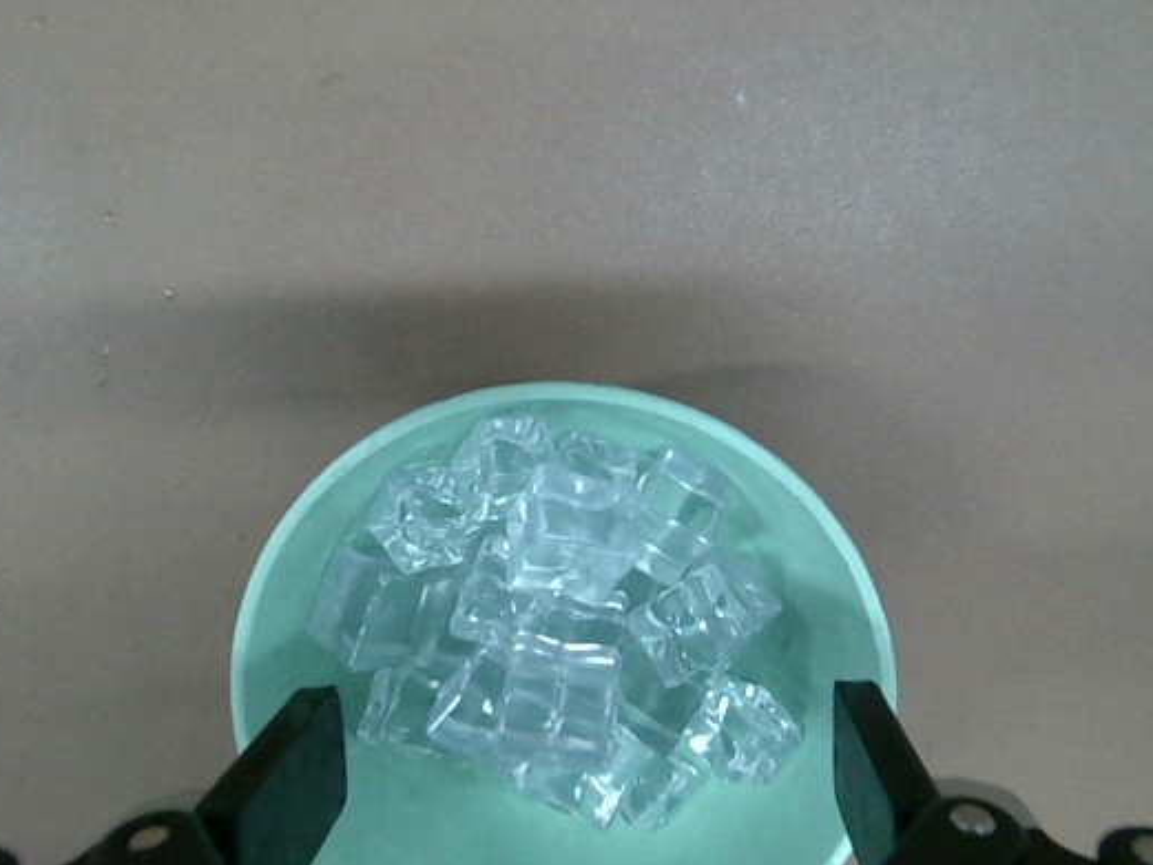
Need depth of the bowl located at <434, 839> from the camera. Give it in centimeters. Answer: 20.2
To grasp the ice located at <740, 731>, what opening width is needed (centimeters)? Answer: 2.2
Camera distance of the ice located at <740, 731> (centimeters)? Answer: 20.4
